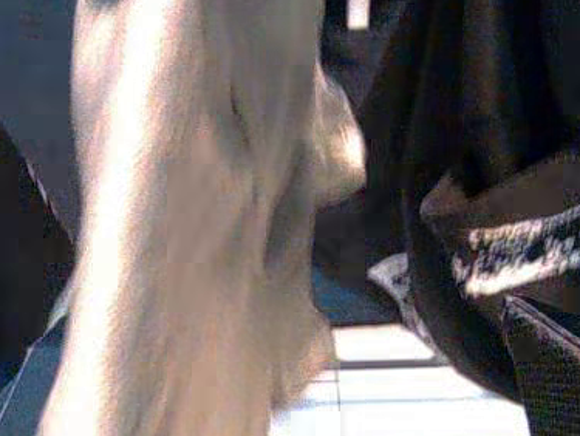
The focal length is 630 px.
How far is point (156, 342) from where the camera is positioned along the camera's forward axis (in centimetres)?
6.8

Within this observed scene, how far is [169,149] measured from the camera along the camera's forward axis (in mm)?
76

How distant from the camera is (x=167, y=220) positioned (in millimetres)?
72

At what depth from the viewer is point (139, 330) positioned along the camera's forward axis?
65 mm

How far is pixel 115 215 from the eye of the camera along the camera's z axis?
2.70 inches

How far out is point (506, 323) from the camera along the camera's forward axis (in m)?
0.115

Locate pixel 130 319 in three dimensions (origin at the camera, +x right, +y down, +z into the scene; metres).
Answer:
(-0.017, 0.010, 0.064)

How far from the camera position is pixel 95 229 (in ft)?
0.226

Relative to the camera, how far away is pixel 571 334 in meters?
0.094

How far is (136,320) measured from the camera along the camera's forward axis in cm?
6.5

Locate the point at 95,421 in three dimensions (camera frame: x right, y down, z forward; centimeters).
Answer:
(-2.0, 2.1, 6.3)

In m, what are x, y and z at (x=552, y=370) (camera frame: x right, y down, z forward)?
(0.039, 0.023, 0.096)
